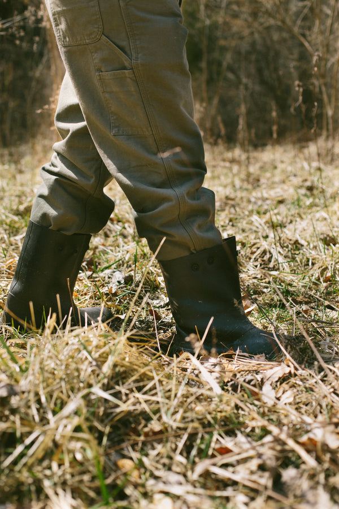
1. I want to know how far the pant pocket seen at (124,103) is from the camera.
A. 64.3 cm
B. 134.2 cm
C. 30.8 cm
B
